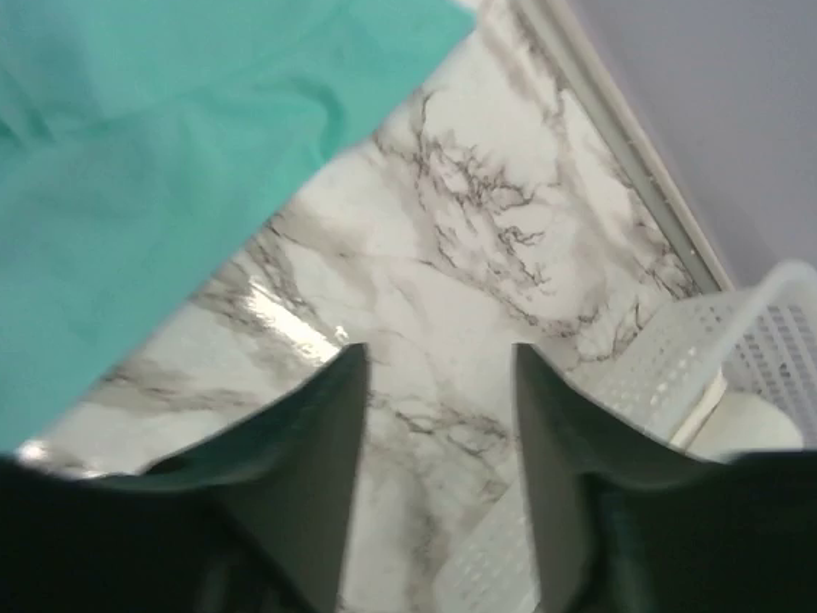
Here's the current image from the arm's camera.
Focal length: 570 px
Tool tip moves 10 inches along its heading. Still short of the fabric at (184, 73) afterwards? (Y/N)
N.
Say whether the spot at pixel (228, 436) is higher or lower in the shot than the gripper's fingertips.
Lower.
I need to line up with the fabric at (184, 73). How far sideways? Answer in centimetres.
Left by 12.3 centimetres.
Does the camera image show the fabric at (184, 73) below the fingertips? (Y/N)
N.
